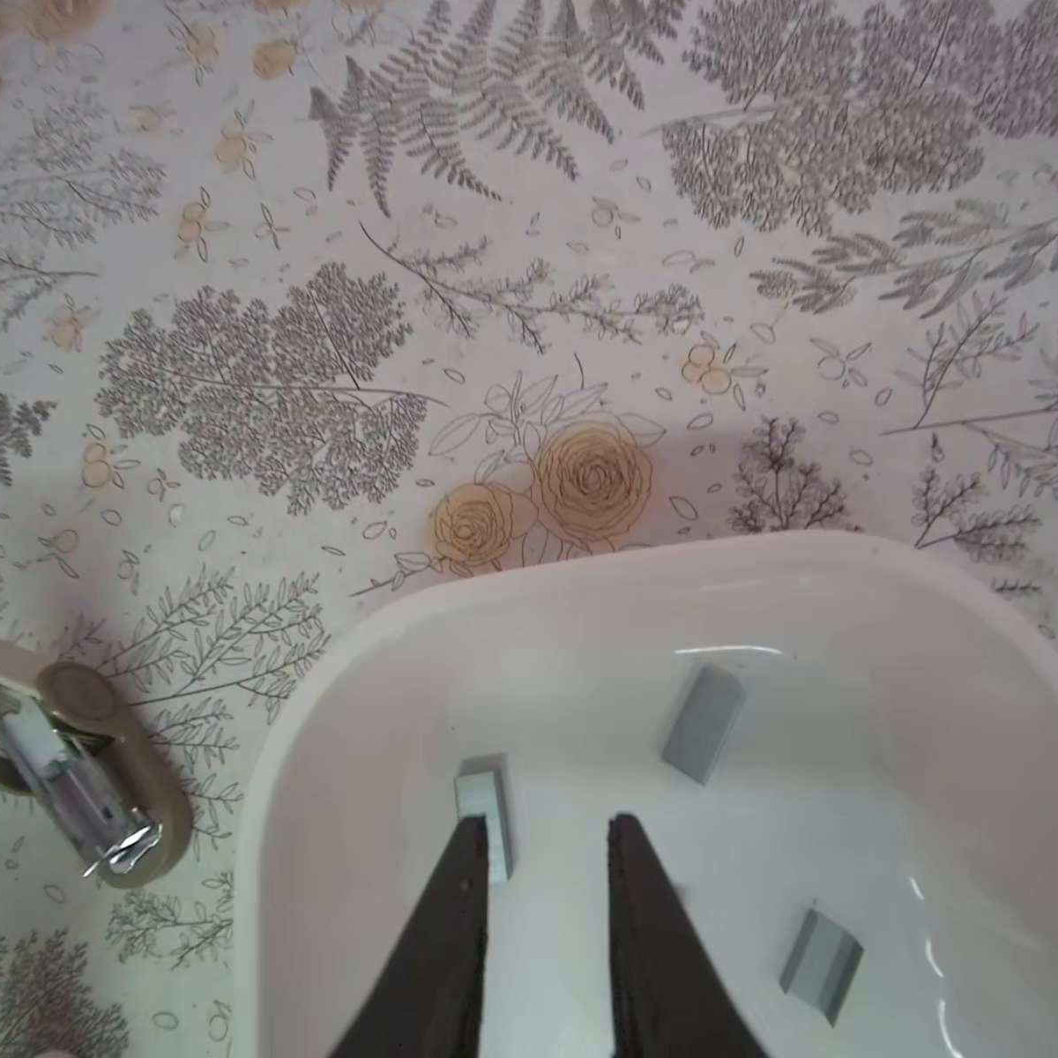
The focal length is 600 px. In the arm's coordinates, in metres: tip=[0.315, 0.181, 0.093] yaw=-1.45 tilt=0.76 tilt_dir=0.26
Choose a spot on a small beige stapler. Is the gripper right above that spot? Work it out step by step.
Small beige stapler: pixel (14, 703)
Where the gripper would land: (577, 783)
Gap right in the picture ≈ -0.162 m
Gap up in the picture ≈ 0.022 m
Picture right, in the arm's axes = (cos(yaw), sin(yaw)) = (cos(-1.45), sin(-1.45)) = (0.121, -0.993)
Picture up, in the arm's axes = (-sin(yaw), cos(yaw)) = (0.993, 0.121)
Move = gap right · picture right + gap up · picture up = -0.162 · (0.121, -0.993) + 0.022 · (0.993, 0.121) = (0.002, 0.164) m
Target = tip + move = (0.315, 0.181) + (0.002, 0.164) = (0.317, 0.345) m
Length of the move = √(0.002² + 0.164²) = 0.164 m
Lined up (within 0.02 m)? 0.164 ≥ 0.02, so no
